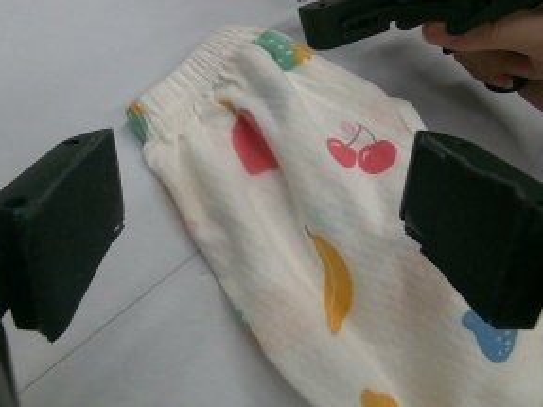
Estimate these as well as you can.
Please report the distance between the lens and the point at (350, 205).
Answer: Roughly 17.6 cm from the viewpoint.
Report the depth value at the gathered elastic waistband near (205, 74).
Answer: Roughly 20.7 cm from the viewpoint.
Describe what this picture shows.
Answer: A cream-coloured garment with a colourful fruit print and a gathered edge lies on a pale surface, with dark gripper jaws on either side and part of a hand holding a black device at the top right.
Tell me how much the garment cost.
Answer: I can't tell the garment's price from the photo.
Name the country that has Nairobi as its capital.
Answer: Nairobi is the capital of Kenya.
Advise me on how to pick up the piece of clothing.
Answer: Pinch a fold of the fabric gently and lift it slowly so that it doesn't snag or stretch.
